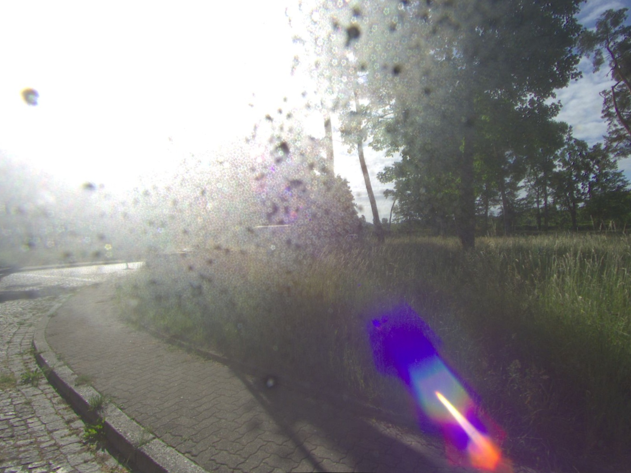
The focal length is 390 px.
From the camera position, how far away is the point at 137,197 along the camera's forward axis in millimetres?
44875

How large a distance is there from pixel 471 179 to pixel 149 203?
125 feet

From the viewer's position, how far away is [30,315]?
8.34 metres

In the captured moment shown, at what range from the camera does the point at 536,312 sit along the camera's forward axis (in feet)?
13.5

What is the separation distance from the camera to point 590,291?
12.9ft

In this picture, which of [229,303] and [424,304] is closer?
[424,304]

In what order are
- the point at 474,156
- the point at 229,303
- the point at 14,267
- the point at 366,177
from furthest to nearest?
the point at 366,177 → the point at 14,267 → the point at 474,156 → the point at 229,303

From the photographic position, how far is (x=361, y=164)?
3319 centimetres

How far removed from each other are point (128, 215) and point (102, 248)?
63.6 ft

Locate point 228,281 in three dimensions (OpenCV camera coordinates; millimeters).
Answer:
(-1485, 745, 6677)

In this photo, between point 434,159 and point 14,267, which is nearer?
point 434,159

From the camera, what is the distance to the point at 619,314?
9.53ft

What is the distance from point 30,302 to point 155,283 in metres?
4.96

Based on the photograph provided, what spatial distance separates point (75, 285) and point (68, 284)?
16.6 inches

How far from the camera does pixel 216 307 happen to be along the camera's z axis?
5848 mm

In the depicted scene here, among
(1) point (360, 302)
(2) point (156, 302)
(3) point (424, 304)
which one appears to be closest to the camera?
(3) point (424, 304)

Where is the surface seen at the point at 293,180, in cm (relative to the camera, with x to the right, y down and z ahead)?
(-141, -346, 2510)

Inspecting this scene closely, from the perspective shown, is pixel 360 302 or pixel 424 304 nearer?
pixel 424 304

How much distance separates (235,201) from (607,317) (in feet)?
183

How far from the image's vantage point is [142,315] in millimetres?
6627

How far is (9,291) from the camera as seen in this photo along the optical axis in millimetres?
12189

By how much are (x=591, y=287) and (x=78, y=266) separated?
23.7m

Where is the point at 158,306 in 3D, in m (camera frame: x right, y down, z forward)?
(-2.64, 1.14, 6.60)
